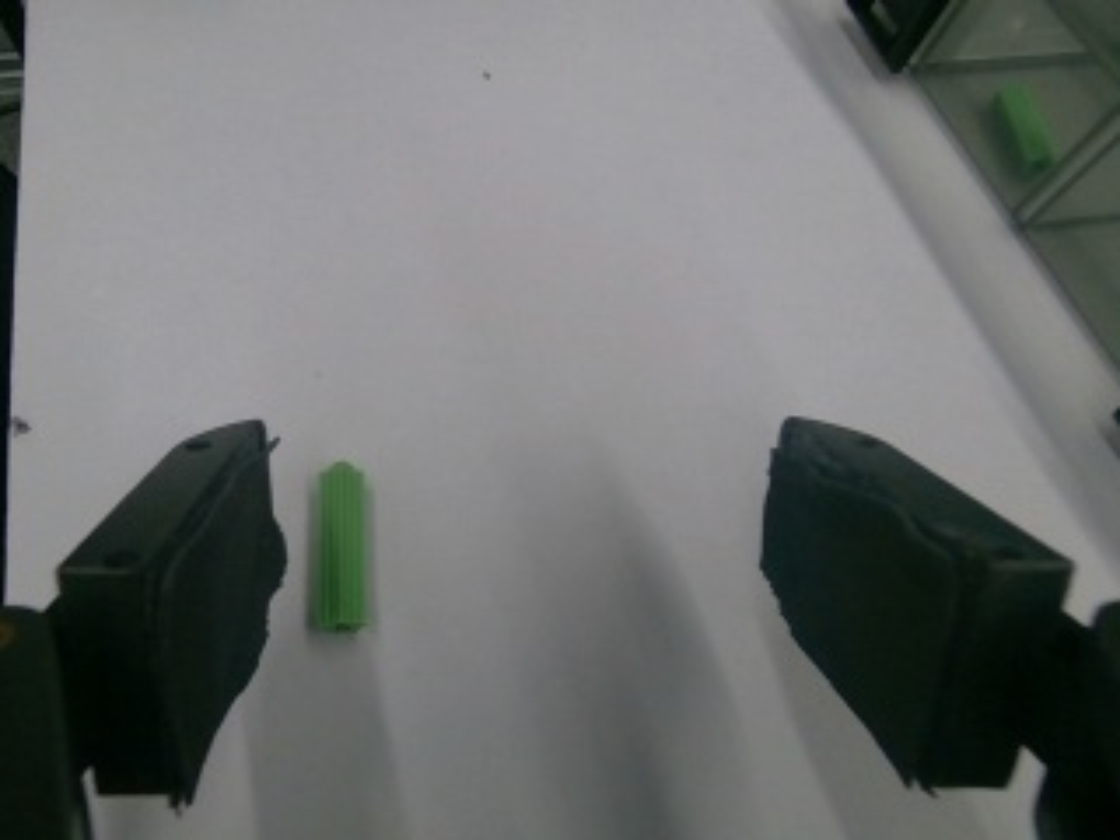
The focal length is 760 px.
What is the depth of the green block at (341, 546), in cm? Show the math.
Physical size ≈ 2.6 cm
Opposite edges: (341, 463), (341, 631)
Size in the image = 631 − 463 = 168 px
Depth = focal length × physical size ÷ size in the image = 760 × 2.6 ÷ 168 = 11.8 cm
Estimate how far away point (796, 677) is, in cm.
11.3
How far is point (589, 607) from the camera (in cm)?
11.5
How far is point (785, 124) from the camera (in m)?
0.170
